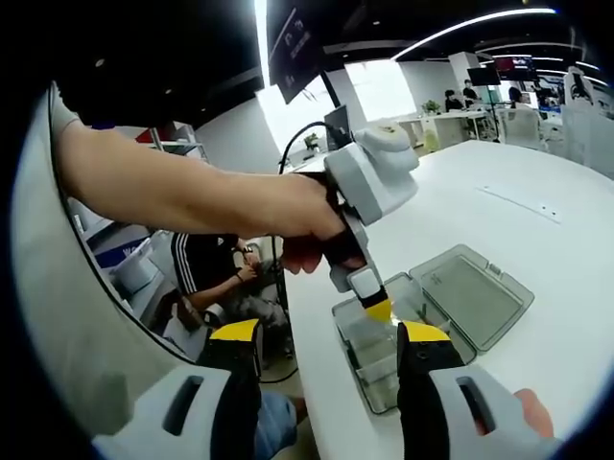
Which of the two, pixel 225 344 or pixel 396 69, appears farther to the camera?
pixel 396 69

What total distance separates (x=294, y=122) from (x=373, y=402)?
13.927ft

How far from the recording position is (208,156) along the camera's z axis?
363.5cm

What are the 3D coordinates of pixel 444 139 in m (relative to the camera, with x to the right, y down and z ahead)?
(2.279, -1.767, 3.002)

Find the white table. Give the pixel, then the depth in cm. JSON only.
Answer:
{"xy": [481, 219], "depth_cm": 34.3}

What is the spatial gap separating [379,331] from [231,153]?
14.328 ft

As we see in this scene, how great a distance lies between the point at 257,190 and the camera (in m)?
0.144

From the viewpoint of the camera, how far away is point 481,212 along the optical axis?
1.189 ft

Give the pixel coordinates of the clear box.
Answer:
[385, 368]

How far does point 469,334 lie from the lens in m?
0.168

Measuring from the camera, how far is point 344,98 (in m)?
3.713

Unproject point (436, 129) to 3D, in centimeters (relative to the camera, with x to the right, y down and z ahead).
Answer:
(208.7, -191.9, 296.3)

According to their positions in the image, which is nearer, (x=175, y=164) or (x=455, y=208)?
(x=175, y=164)

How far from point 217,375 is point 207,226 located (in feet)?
0.434

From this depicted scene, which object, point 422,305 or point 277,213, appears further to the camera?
point 422,305

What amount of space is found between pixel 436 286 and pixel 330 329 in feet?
0.556

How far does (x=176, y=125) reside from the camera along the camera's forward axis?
241.0 cm

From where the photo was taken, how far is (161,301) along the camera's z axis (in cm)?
125.0

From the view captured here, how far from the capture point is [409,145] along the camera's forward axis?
13.8cm
